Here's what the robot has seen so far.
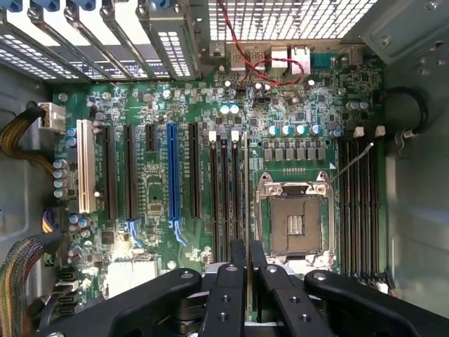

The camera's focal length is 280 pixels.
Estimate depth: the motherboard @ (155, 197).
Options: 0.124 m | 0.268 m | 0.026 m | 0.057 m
0.268 m
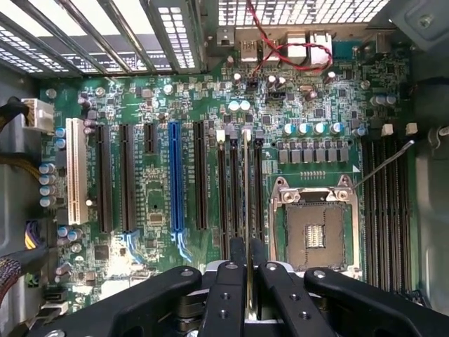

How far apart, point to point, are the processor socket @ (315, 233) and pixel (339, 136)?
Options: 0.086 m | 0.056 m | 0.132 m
0.086 m
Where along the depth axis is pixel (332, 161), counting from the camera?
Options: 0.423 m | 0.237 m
0.237 m
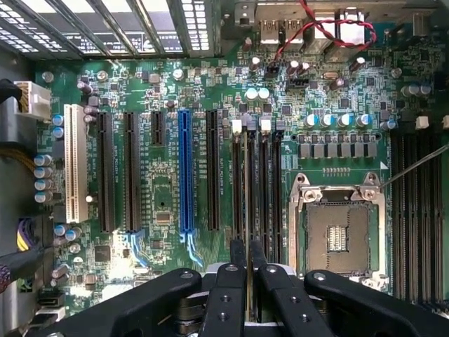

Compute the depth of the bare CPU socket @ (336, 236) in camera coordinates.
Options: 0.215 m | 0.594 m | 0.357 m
0.215 m
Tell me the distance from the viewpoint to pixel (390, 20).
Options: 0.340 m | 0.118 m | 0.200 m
0.200 m
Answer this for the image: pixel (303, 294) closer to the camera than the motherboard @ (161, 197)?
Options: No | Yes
Yes
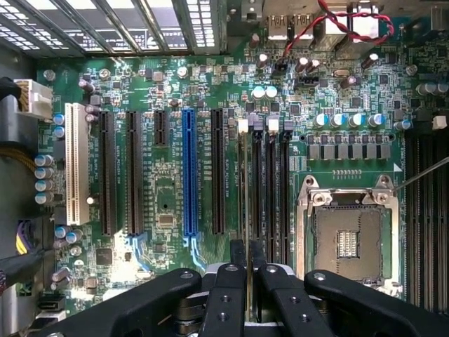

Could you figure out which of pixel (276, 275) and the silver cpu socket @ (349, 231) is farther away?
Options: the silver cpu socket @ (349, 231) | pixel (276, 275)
the silver cpu socket @ (349, 231)
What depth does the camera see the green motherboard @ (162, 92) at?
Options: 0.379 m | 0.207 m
0.207 m
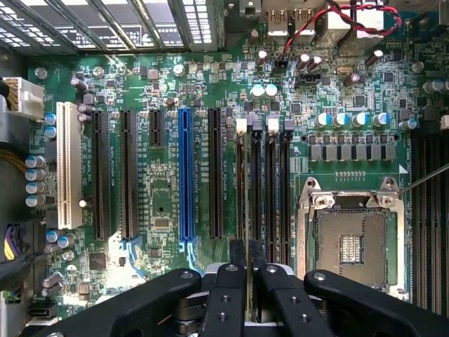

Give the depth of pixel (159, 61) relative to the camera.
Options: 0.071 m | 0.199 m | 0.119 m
0.199 m
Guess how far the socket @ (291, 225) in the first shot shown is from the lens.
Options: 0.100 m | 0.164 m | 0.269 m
0.269 m
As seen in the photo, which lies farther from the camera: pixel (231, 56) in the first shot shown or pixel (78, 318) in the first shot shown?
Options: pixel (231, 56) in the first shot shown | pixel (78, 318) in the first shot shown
pixel (231, 56) in the first shot shown
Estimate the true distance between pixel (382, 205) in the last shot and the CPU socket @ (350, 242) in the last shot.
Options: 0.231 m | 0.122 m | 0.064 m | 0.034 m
0.034 m
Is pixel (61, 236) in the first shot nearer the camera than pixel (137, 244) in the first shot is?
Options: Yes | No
Yes
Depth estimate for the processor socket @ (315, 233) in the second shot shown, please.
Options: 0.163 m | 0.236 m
0.236 m
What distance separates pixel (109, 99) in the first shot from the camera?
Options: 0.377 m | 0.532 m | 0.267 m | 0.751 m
0.267 m
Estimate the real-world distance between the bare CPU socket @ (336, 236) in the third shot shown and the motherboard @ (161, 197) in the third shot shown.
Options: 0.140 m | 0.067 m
0.140 m
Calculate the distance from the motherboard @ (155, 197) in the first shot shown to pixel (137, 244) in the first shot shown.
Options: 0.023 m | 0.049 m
0.049 m
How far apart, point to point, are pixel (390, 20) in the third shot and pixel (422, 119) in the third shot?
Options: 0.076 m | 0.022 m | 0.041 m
0.076 m
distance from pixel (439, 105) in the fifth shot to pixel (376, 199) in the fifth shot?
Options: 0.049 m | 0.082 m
0.082 m
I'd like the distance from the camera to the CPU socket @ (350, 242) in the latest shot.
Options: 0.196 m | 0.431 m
0.196 m
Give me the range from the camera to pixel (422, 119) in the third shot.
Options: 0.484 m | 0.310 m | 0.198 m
0.198 m
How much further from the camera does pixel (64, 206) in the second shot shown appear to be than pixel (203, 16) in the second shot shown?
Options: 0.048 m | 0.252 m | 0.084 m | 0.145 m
0.048 m
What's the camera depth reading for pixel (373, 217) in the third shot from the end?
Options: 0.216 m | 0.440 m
0.216 m
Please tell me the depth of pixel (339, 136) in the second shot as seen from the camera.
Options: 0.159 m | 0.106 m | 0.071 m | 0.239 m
0.239 m
